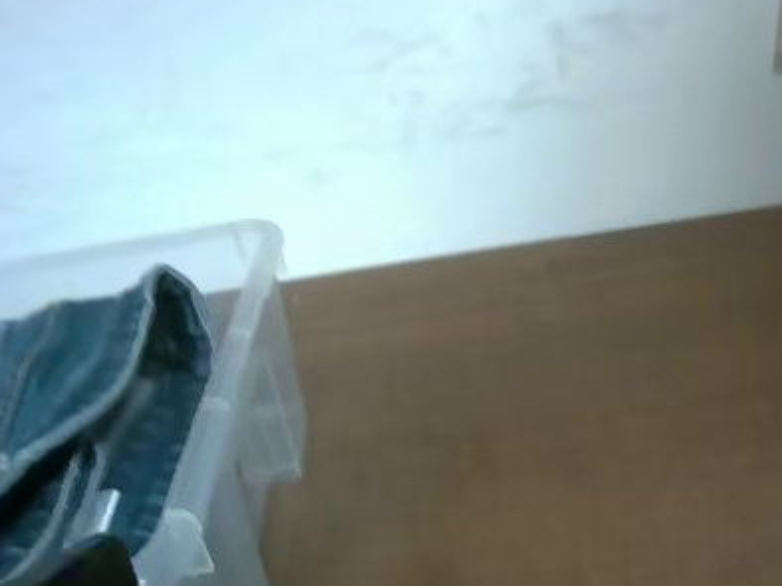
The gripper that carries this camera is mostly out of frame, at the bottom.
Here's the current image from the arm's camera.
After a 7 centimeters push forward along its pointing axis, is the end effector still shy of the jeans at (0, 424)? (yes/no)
Yes.

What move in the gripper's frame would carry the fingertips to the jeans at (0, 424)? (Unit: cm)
It's 19.3 centimeters to the left, 8.2 centimeters down and 16.4 centimeters forward in the gripper's frame.

